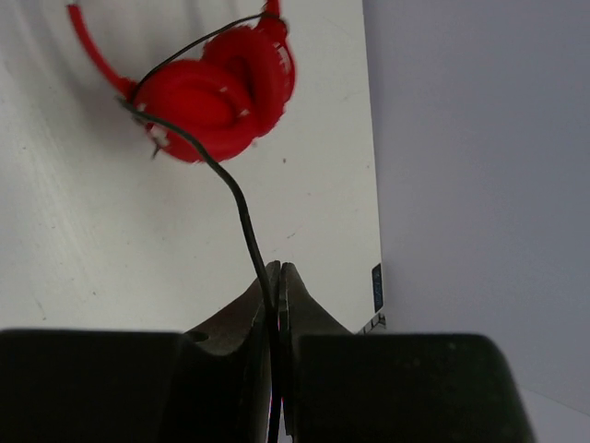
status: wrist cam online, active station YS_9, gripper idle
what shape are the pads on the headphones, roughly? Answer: They are rounded, roughly oval.
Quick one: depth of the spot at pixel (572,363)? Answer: 55.2 cm
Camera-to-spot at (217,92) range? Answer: 26.8 cm
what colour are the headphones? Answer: The headphones are red.
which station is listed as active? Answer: The active station is YS_9.
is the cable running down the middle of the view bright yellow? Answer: No, it's dark, nearly black.
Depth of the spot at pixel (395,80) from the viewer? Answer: 57.8 cm
